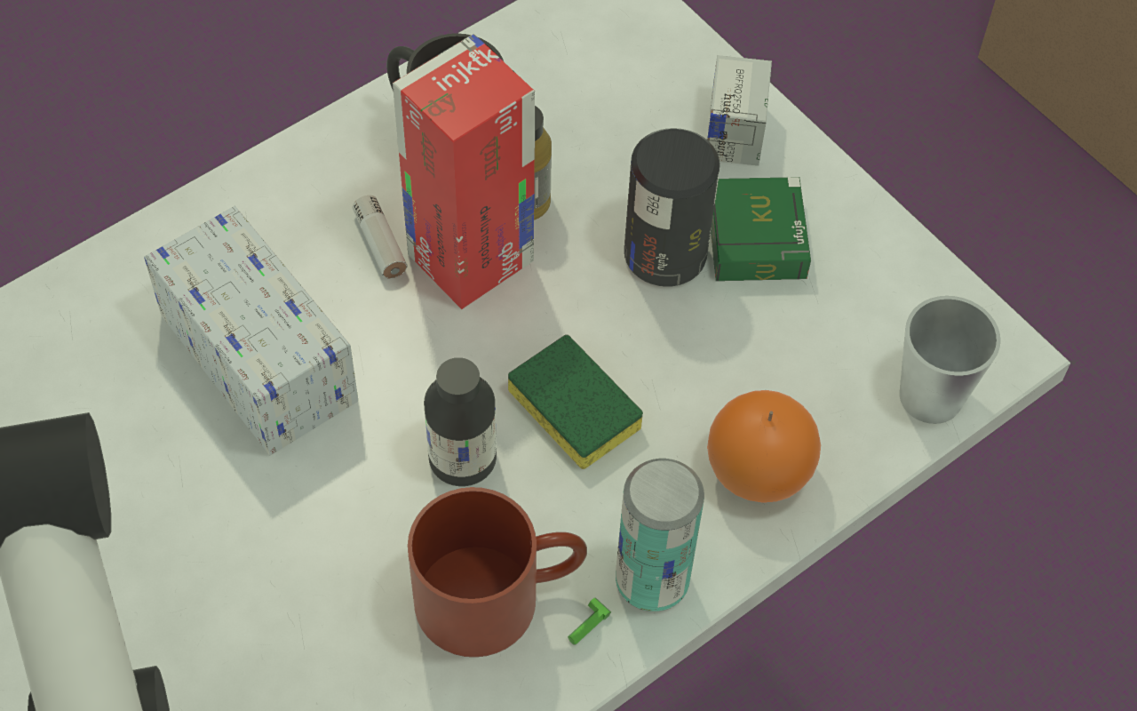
From the look of it, pixel <279, 435> is 1.36 metres from the camera.
The distance from the camera to the mug at <480, 563> is 1.33 metres.
Relative to the camera, pixel <462, 285> is deeper than the can at <658, 533> by 0.21 metres.
From where the picture was taken, the box at <466, 169> is about 1.31 metres away.
Measured from the camera, the battery at <379, 236> is 1.46 metres away.
The picture puts pixel <595, 416> at a depth of 1.37 metres.
